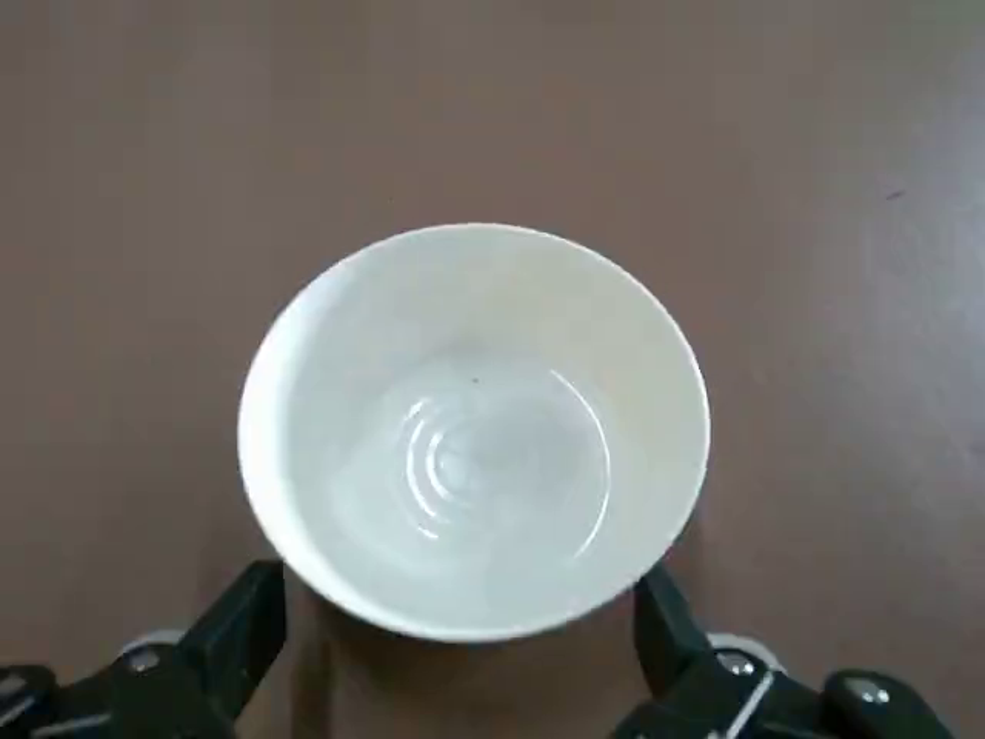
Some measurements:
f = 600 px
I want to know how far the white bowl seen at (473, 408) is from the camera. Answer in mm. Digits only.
180
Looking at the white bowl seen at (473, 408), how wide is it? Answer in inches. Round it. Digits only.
4
